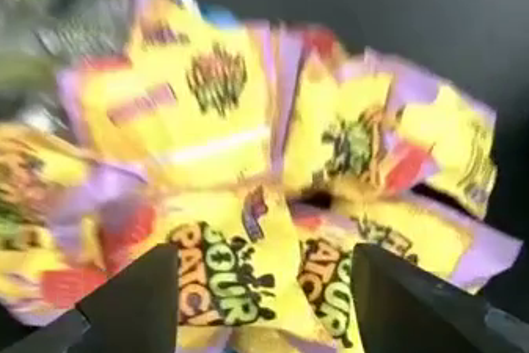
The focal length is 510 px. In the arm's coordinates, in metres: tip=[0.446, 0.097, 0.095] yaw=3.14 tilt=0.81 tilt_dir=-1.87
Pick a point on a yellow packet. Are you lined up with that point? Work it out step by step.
Yellow packet: pixel (231, 272)
Spot straight below the gripper: (209, 297)
Offset right in the picture ≈ 0.006 m
Offset up in the picture ≈ 0.007 m
Picture right, in the arm's axes = (cos(yaw), sin(yaw)) = (cos(3.14), sin(3.14)) = (-1.000, 0.002)
Picture up, in the arm's axes = (-sin(yaw), cos(yaw)) = (-0.002, -1.000)
Move = offset right * picture right + offset up * picture up = 0.006 * (-1.000, 0.002) + 0.007 * (-0.002, -1.000) = (-0.006, -0.007) m
New position = tip + move = (0.446, 0.097) + (-0.006, -0.007) = (0.440, 0.090) m
Distance to move = sqrt((-0.006)^2 + (-0.007)^2) = 0.009 m
Lined up (within 0.02 m)? 0.009 < 0.02, so yes
